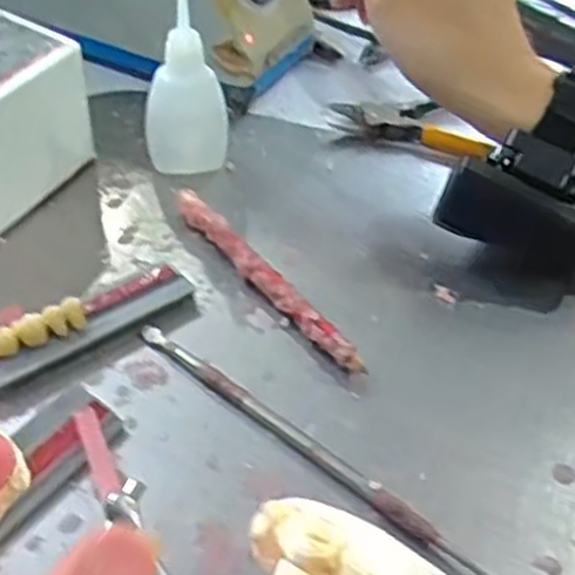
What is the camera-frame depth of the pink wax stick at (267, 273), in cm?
33.0
